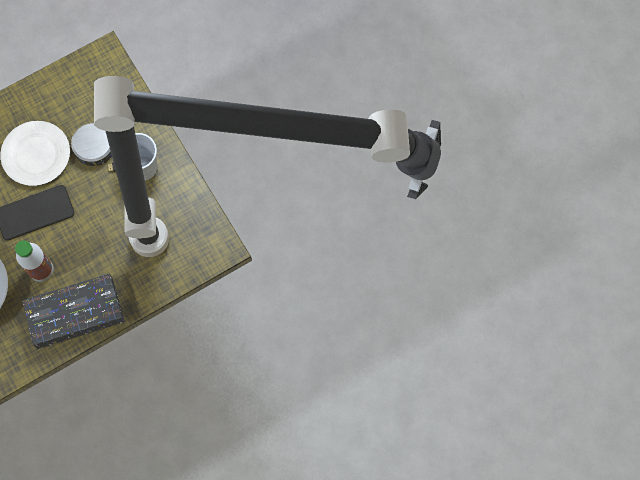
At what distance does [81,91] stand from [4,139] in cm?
18.5

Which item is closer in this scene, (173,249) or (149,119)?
(149,119)

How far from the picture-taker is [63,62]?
2498 mm

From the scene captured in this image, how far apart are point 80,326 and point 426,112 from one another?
1.446 meters

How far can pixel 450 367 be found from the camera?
318.4cm

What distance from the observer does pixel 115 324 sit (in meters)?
2.328

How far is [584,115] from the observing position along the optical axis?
3.398 meters

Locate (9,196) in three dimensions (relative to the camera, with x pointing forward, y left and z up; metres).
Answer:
(2.411, 0.627, 0.088)

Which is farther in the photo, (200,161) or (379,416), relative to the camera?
(200,161)

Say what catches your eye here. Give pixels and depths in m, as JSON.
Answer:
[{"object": "can", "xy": [91, 145], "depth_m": 2.405}, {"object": "box", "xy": [73, 311], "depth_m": 2.302}]

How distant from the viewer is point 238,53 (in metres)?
3.457

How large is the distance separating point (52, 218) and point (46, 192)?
5.7 centimetres

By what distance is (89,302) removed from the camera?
90.83 inches

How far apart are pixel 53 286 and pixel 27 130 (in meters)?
0.335

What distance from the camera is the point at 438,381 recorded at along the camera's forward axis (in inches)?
124.93

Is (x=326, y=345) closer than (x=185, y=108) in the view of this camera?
No

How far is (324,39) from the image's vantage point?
347.0 cm

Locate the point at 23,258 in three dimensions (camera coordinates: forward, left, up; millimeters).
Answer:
(2237, 555, -35)
